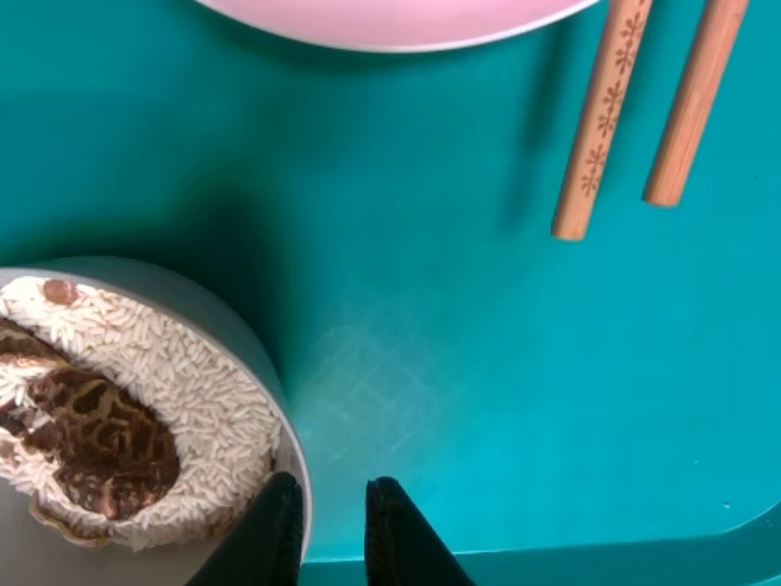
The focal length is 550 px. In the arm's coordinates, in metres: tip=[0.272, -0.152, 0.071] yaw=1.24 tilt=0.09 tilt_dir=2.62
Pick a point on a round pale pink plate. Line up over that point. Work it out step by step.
Round pale pink plate: pixel (392, 26)
Spot straight below the gripper: (327, 328)
Error right in the picture ≈ 0.014 m
Error up in the picture ≈ 0.080 m
Picture right, in the arm's axes = (cos(yaw), sin(yaw)) = (cos(1.24), sin(1.24)) = (0.325, 0.946)
Picture up, in the arm's axes = (-sin(yaw), cos(yaw)) = (-0.946, 0.325)
Move = error right · picture right + error up · picture up = 0.014 · (0.325, 0.946) + 0.080 · (-0.946, 0.325) = (-0.071, 0.039) m
New position = tip + move = (0.272, -0.152) + (-0.071, 0.039) = (0.201, -0.113) m
Length of the move = √((-0.071)² + 0.039²) = 0.081 m
Lined up before the move (within 0.02 m)? 0.081 ≥ 0.02, so no
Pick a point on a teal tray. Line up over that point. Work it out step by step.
Teal tray: pixel (602, 395)
Spot straight below the gripper: (327, 328)
Error right in the picture ≈ 0.088 m
Error up in the picture ≈ -0.024 m
Picture right, in the arm's axes = (cos(yaw), sin(yaw)) = (cos(1.24), sin(1.24)) = (0.325, 0.946)
Picture up, in the arm's axes = (-sin(yaw), cos(yaw)) = (-0.946, 0.325)
Move = error right · picture right + error up · picture up = 0.088 · (0.325, 0.946) + (-0.024) · (-0.946, 0.325) = (0.051, 0.075) m
New position = tip + move = (0.272, -0.152) + (0.051, 0.075) = (0.323, -0.077) m
Length of the move = √(0.051² + 0.075²) = 0.091 m
Lined up before the move (within 0.02 m)? 0.091 ≥ 0.02, so no
